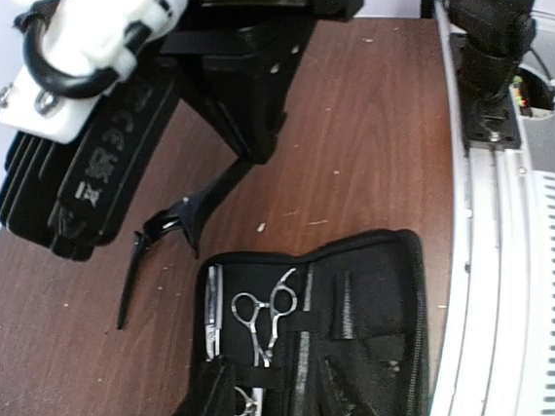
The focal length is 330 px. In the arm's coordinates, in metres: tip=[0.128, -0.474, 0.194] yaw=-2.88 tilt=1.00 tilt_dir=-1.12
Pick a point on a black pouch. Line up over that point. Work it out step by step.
Black pouch: pixel (351, 356)
Spot straight below the gripper: (335, 376)
Offset right in the image ≈ 0.014 m
Offset up in the image ≈ 0.014 m
Image right, in the arm's axes = (cos(yaw), sin(yaw)) = (cos(-2.88), sin(-2.88)) = (-0.966, -0.259)
Image up, in the arm's axes = (-sin(yaw), cos(yaw)) = (0.259, -0.966)
Move = offset right × image right + offset up × image up = 0.014 × (-0.966, -0.259) + 0.014 × (0.259, -0.966) = (-0.010, -0.017) m
New position = tip + move = (0.128, -0.474) + (-0.010, -0.017) = (0.118, -0.491) m
Length of the move = √((-0.010)² + (-0.017)²) = 0.01972 m
Lined up before the move (within 0.02 m)? 0.01972 < 0.02, so yes
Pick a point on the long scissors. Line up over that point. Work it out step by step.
Long scissors: pixel (253, 407)
Spot straight below the gripper: (335, 376)
Offset right in the image ≈ -0.067 m
Offset up in the image ≈ -0.026 m
Image right, in the arm's axes = (cos(yaw), sin(yaw)) = (cos(-2.88), sin(-2.88)) = (-0.966, -0.259)
Image up, in the arm's axes = (-sin(yaw), cos(yaw)) = (0.259, -0.966)
Move = offset right × image right + offset up × image up = -0.067 × (-0.966, -0.259) + (-0.026) × (0.259, -0.966) = (0.058, 0.042) m
New position = tip + move = (0.128, -0.474) + (0.058, 0.042) = (0.186, -0.432) m
Length of the move = √(0.058² + 0.042²) = 0.072 m
Lined up before the move (within 0.02 m)? 0.072 ≥ 0.02, so no
